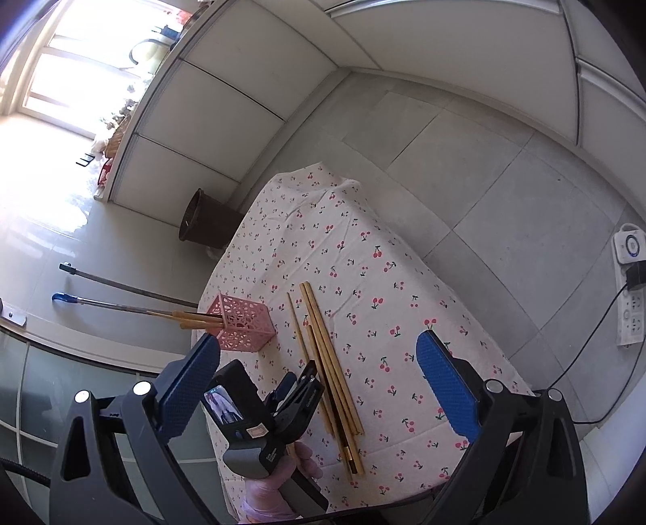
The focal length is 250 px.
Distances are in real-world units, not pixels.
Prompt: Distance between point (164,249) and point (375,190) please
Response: about 101.6 centimeters

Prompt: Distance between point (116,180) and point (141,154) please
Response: about 20.5 centimeters

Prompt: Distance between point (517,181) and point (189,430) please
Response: about 105.4 centimeters

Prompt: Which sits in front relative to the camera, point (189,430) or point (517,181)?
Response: point (517,181)

